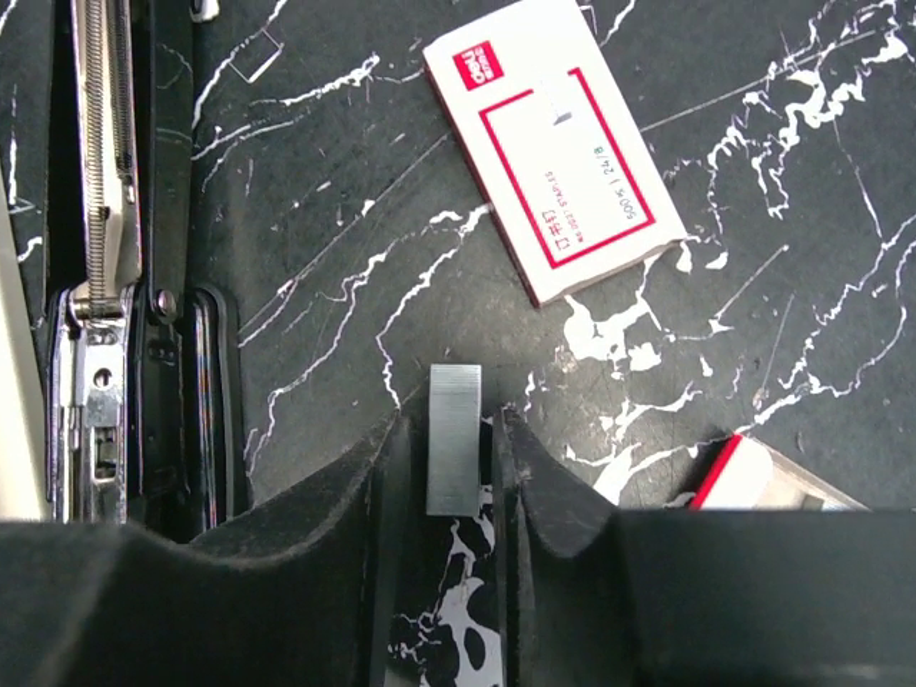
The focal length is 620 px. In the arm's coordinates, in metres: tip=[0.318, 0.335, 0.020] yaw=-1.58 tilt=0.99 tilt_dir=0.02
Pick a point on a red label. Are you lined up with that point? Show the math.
Red label: at (477, 63)
Going straight down, the gripper lands at: (447, 423)
Error right in the image ≈ 0.008 m
Error up in the image ≈ 0.086 m
Image right, in the arm's axes = (cos(yaw), sin(yaw)) = (cos(-1.58), sin(-1.58)) = (-0.009, -1.000)
Image up, in the arm's axes = (-sin(yaw), cos(yaw)) = (1.000, -0.009)
Move = error right · image right + error up · image up = 0.008 · (-0.009, -1.000) + 0.086 · (1.000, -0.009) = (0.086, -0.009) m
Target = tip + move = (0.318, 0.335) + (0.086, -0.009) = (0.404, 0.326) m
Distance to move = √(0.086² + (-0.009)²) = 0.086 m
Lined up (within 0.02 m)? 0.086 ≥ 0.02, so no
